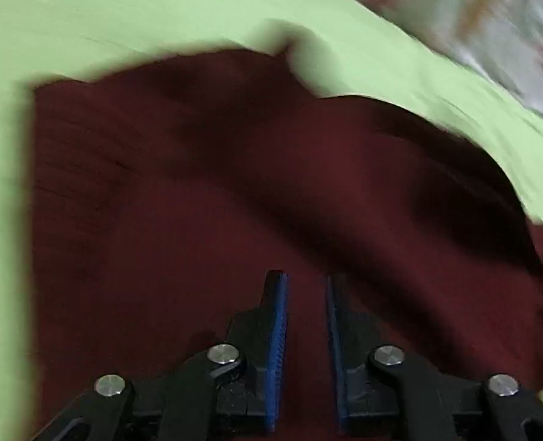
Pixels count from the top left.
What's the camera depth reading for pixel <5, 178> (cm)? 14.9
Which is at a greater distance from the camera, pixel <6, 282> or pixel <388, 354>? pixel <6, 282>
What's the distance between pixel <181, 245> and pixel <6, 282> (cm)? 8.4
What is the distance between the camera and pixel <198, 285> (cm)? 15.8
